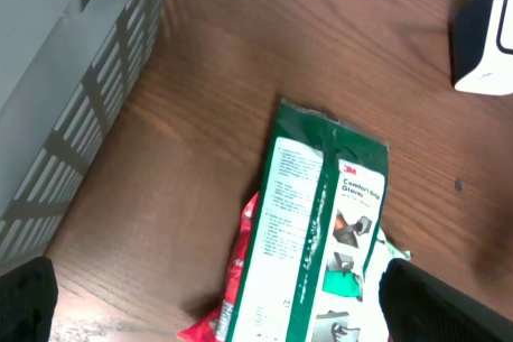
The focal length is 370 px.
Would a move to the left bring the gripper in line with the green package at (298,312)? (Y/N)
N.
please estimate depth for the green package at (298,312)
Report lengths in centimetres.
33.0
